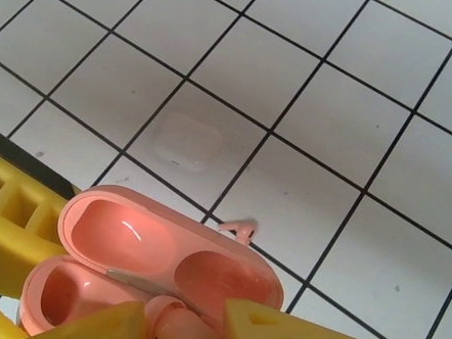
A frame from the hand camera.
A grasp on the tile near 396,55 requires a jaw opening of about 9.4 centimeters.
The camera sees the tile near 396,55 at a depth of 40.8 centimeters.
